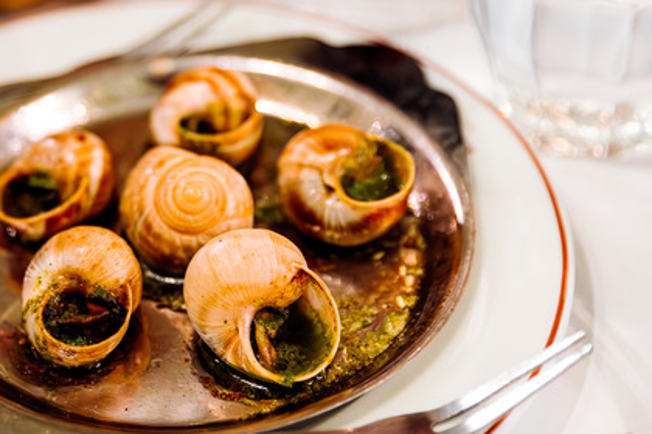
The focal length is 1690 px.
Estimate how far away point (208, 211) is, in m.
0.452
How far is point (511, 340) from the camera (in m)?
0.427
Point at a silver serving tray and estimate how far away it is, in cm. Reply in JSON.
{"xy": [162, 358], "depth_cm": 43.7}
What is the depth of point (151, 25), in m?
0.553
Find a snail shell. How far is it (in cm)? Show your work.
Position in the image: (261, 307)
Endpoints: (201, 248), (325, 368)
Apparent span = √((325 - 201)² + (368 - 248)²) = 173 px
Real span ≈ 4.4 cm
Depth = focal length × real span / apparent span = 1690 × 4.4 / 173 = 43.0 cm
